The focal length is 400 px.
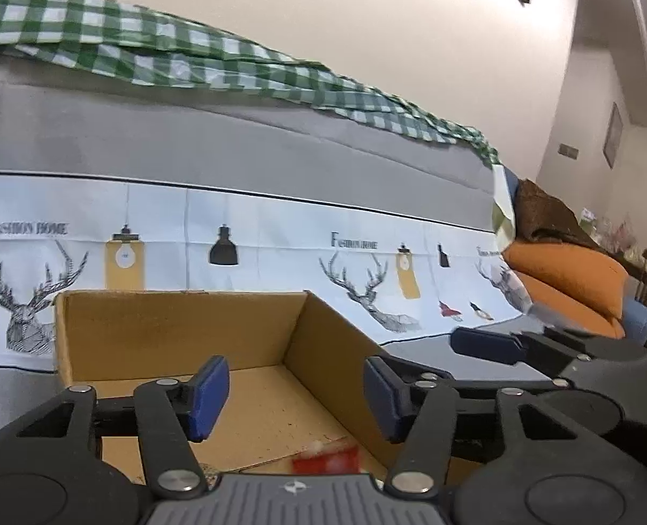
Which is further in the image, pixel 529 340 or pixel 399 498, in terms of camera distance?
pixel 529 340

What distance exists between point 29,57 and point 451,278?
3.393ft

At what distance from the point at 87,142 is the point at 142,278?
218 mm

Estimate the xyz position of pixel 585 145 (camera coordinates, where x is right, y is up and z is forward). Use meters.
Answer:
(2.054, 0.911, 2.523)

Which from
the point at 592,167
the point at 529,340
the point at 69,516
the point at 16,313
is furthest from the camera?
the point at 592,167

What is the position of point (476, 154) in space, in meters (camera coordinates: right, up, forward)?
(0.483, 0.341, 1.162)

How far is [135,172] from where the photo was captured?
53.0cm

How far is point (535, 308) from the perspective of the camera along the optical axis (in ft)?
3.635

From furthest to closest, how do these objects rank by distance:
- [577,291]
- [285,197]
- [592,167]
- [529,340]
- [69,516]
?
1. [592,167]
2. [577,291]
3. [285,197]
4. [529,340]
5. [69,516]

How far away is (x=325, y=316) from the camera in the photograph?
439 mm

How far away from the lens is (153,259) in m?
0.559

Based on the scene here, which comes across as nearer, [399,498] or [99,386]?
[399,498]

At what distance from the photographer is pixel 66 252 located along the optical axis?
1.568 feet

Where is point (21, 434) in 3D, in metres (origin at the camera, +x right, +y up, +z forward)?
(-0.062, -0.036, 0.059)

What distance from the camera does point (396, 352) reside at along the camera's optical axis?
2.197 feet

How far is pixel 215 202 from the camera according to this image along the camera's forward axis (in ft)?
2.062

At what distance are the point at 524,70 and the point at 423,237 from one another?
3.639ft

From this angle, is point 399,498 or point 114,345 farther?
point 114,345

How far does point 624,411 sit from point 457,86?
1.295m

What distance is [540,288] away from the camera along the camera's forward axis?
1148 millimetres

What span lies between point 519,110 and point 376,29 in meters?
0.962

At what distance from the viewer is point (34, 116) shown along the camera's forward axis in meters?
0.410

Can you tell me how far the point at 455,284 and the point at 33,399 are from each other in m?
0.969
